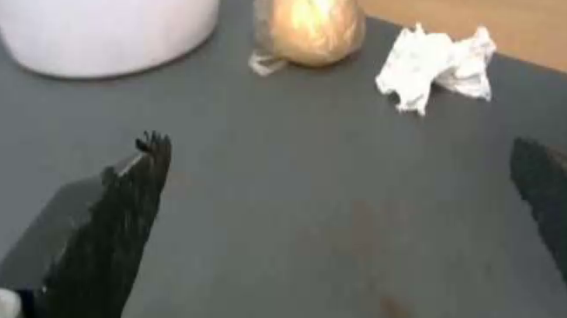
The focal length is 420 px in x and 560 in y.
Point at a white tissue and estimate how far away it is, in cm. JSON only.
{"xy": [422, 58], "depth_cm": 32.6}
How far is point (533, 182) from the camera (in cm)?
11.5
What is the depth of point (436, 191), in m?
0.26
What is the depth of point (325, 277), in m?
0.22
